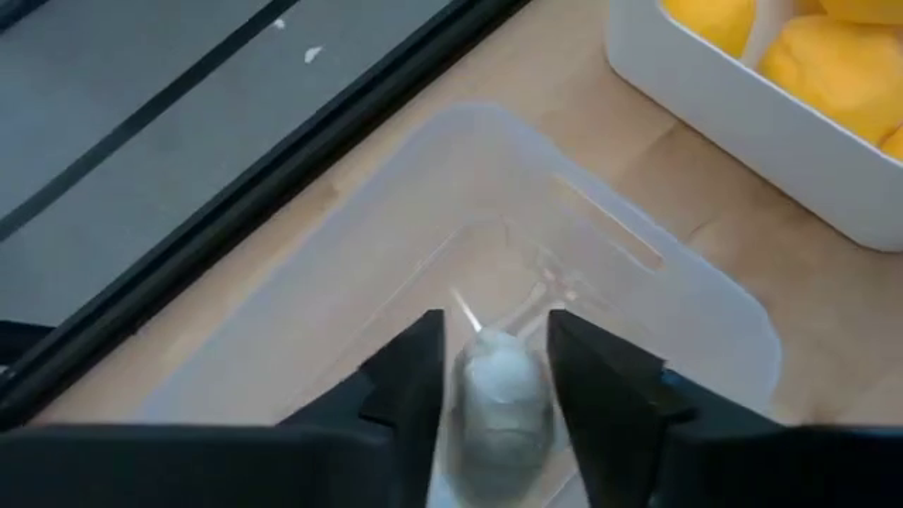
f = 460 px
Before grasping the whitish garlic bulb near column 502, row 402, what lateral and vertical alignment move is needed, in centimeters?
Right by 0.0 cm / down by 0.7 cm
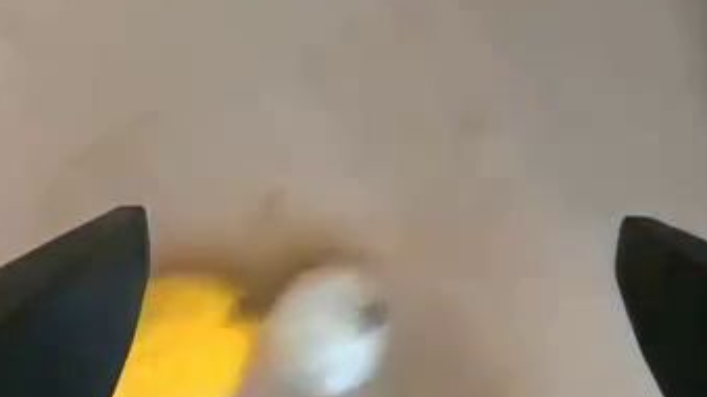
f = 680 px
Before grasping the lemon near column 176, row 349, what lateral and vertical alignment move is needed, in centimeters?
Left by 5.7 cm / down by 8.1 cm
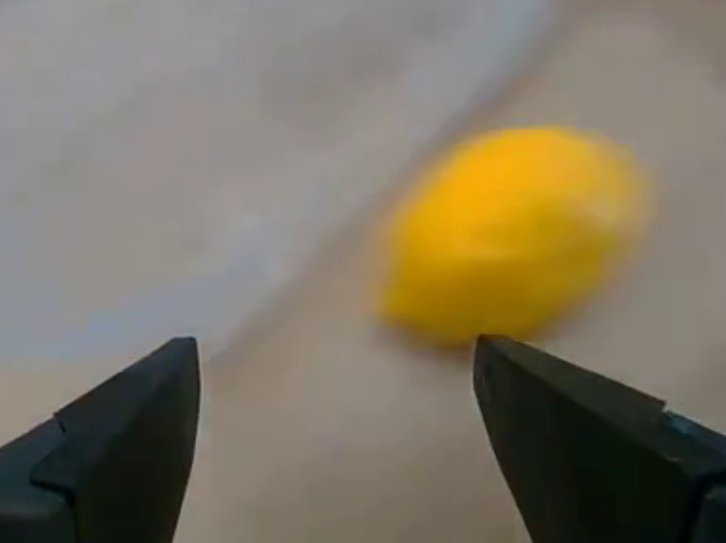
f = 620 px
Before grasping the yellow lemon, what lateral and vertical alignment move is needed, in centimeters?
Right by 4.5 cm / up by 1.4 cm
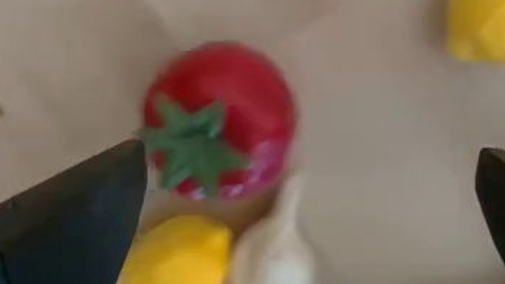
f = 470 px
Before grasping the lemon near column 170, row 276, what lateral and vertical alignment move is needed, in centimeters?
Left by 6.0 cm / down by 10.6 cm
